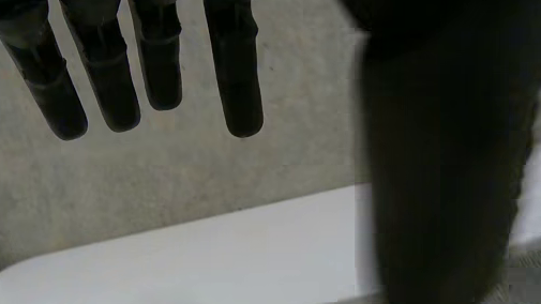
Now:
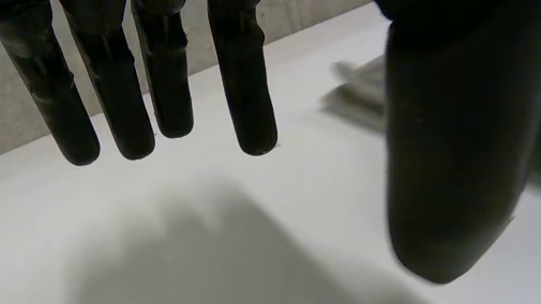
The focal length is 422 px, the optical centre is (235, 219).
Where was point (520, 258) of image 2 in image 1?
out of view
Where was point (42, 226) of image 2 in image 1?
out of view
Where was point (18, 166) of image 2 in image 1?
[110, 263]
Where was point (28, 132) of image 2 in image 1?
[123, 227]
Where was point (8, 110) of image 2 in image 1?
[110, 206]
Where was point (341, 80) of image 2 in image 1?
hidden
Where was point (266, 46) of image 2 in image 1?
[355, 186]
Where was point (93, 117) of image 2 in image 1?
[184, 224]
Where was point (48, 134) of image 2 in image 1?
[140, 232]
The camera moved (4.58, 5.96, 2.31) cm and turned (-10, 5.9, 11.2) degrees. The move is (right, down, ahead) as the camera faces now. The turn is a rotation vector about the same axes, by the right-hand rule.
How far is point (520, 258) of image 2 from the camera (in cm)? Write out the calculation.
In image 1: out of view, so can't triangulate
Depth: about 19.0 cm
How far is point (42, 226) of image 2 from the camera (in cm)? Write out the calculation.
In image 1: out of view, so can't triangulate
Depth: about 32.6 cm
